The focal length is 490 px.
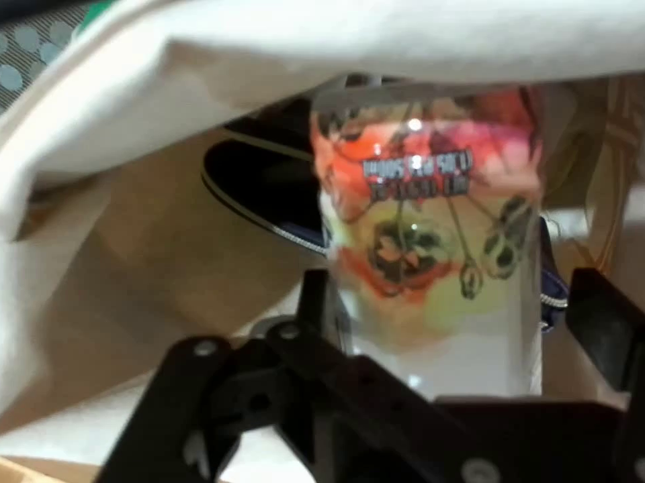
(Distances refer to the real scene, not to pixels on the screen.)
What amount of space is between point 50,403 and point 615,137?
275 millimetres

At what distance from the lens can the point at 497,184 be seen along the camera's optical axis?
11.8 centimetres

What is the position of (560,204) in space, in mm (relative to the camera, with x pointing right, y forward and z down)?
(165, 330, -25)

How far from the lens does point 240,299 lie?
0.23m

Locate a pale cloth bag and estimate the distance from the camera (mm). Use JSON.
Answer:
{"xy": [16, 349], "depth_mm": 127}

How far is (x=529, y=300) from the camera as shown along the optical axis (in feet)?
0.45

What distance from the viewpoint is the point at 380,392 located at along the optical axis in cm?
8.9

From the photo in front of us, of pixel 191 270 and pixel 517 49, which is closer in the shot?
pixel 517 49

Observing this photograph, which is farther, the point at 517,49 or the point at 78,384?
the point at 78,384

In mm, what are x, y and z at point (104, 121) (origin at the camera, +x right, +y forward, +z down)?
(-43, 101, -24)

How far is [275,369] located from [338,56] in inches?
2.70

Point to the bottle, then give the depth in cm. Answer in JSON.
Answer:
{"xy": [425, 268], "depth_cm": 12.9}

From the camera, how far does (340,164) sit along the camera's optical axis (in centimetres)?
12.5

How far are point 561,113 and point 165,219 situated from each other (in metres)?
0.24

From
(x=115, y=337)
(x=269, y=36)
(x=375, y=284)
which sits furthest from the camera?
(x=115, y=337)

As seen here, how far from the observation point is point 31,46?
0.80 meters

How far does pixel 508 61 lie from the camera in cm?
9.0

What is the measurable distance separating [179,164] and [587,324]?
179mm

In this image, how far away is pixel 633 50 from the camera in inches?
3.50
